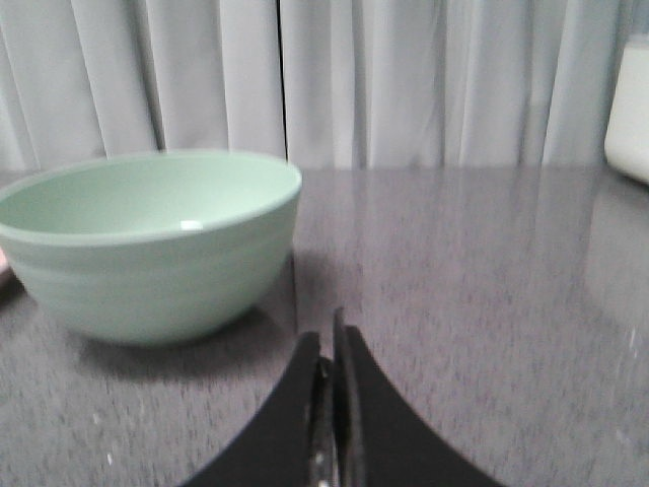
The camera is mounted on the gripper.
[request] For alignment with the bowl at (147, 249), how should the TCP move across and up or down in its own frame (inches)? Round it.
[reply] Left 4 inches, down 1 inch.
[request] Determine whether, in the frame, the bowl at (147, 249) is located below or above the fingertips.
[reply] In the frame, the bowl at (147, 249) is above the fingertips.
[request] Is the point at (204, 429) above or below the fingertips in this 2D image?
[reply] In the 2D image, the point at (204, 429) is below the fingertips.
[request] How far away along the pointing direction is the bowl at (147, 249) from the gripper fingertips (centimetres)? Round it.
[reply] Approx. 14 centimetres.
